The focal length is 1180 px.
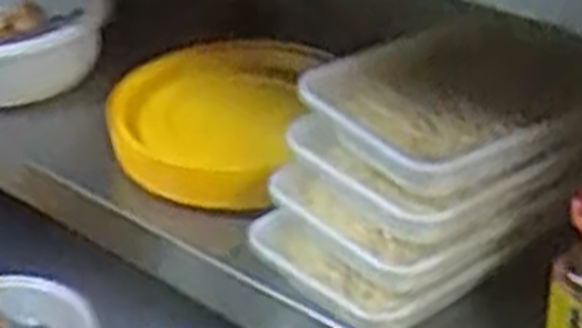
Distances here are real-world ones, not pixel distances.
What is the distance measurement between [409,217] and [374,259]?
2.8cm

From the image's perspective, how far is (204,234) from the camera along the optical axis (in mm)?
745

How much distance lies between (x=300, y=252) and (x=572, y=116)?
0.159 metres

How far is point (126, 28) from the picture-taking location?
103.5cm

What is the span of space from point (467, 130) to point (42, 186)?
407mm

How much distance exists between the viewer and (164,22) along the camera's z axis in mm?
1038

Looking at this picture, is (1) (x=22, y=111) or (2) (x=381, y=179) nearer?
(2) (x=381, y=179)

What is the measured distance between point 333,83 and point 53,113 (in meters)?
0.345

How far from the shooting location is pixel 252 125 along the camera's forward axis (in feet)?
2.727

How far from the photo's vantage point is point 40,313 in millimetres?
1013

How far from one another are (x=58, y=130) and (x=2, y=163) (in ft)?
0.214

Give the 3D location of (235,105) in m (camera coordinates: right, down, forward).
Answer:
(-0.039, -0.041, 0.828)

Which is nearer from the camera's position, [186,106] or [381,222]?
[381,222]

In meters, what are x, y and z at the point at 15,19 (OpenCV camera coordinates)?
(-0.223, -0.118, 0.943)

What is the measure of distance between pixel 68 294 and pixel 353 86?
0.463m

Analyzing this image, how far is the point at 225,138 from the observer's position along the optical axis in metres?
0.829

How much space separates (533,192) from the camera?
622mm

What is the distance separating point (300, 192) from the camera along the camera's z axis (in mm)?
658

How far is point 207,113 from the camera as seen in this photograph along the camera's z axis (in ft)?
2.708

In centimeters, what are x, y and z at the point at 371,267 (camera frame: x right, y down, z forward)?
(4.1, 5.3, 60.3)
